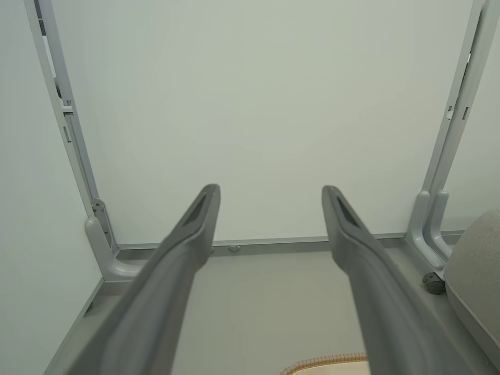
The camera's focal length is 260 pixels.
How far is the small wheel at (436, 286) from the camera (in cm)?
70.7
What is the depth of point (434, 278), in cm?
71.5
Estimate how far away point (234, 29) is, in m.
0.552
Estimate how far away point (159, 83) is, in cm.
58.3
